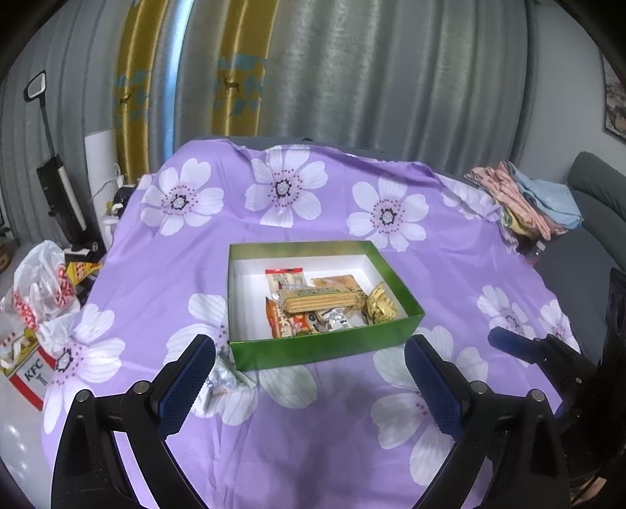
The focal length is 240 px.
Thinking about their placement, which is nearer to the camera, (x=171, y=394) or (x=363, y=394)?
(x=171, y=394)

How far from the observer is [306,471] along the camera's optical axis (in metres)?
0.189

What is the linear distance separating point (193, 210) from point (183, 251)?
0.590ft

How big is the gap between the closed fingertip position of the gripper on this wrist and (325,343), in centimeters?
16.9

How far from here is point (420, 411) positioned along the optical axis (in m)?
0.258

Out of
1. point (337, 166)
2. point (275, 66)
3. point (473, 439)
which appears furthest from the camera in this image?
point (275, 66)

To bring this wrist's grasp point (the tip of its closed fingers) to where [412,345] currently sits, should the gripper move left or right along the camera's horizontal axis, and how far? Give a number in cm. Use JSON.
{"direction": "right", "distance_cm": 4.7}

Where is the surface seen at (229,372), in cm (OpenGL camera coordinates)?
(-9.4, -12.1, -25.0)

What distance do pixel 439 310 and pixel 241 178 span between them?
562mm

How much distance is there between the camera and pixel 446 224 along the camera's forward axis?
2.005 feet

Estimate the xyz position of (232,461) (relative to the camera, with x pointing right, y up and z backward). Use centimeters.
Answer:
(-8.4, -20.7, -18.6)

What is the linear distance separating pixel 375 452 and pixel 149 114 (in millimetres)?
1266

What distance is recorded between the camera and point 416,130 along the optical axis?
3.034 feet

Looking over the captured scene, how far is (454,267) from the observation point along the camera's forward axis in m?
0.548

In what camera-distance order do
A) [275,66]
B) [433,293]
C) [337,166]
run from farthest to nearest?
[275,66]
[337,166]
[433,293]

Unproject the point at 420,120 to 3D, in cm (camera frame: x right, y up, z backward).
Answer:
(51.5, 69.1, -89.7)

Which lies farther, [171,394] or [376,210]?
[376,210]

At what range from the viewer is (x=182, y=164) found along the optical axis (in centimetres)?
55.6

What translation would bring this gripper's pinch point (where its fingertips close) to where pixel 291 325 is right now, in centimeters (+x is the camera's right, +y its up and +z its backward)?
(-2.6, -4.1, -18.1)

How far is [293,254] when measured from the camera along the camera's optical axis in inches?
17.09

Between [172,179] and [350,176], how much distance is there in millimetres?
493

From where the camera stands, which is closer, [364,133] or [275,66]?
[275,66]

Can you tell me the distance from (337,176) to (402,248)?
0.831 feet

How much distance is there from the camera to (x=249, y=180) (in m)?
0.581

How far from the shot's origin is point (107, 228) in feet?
1.577

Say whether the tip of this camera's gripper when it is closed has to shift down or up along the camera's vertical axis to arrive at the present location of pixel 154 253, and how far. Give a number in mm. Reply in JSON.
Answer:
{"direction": "up", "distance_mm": 64}

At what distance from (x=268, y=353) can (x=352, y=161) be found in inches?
20.52
